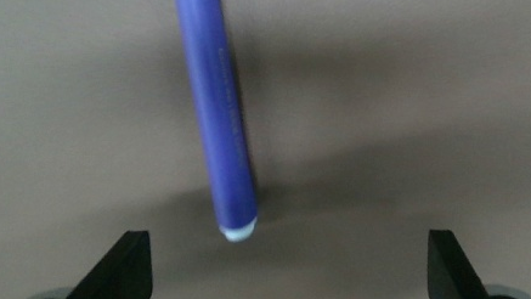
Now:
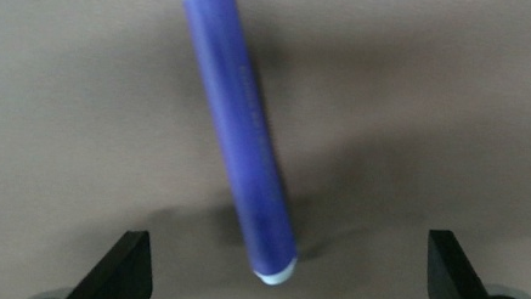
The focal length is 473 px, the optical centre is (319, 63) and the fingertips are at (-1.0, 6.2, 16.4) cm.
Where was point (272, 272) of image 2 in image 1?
[234, 227]
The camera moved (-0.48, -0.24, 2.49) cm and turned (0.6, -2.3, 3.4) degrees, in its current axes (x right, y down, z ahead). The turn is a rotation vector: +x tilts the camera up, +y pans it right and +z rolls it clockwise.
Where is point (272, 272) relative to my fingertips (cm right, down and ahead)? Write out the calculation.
Match in image 1: (234, 227)
Lens distortion: small
With the camera's turn undone = (234, 227) rotated by (-0.6, 2.3, -3.4) degrees = (263, 236)
Shift in y = 236 - 272 = -36 px
Pixels from centre = 236 - 63 = 173 px
Depth = (focal length * move down - pixels from centre * move ahead) / shift = (473 * (-0.24) - 173 * 2.49) / (-36) = (-113.52 - 430.77) / (-36) = -544.29 / (-36) = 15.1 cm
Right of the camera = (x - centre x) * depth / focal length = (272 - 319) * 15.1 / 473 = -1.5 cm
Down from the camera = (y - centre y) * depth / focal length = (272 - 63) * 15.1 / 473 = 6.7 cm
Offset = (right, down, depth) - fingertips = (-1.5, 6.7, 15.1) - (-1.0, 6.2, 16.4) = (-0.5, 0.5, -1.3) cm
Would the fingertips close on that exact spot? yes
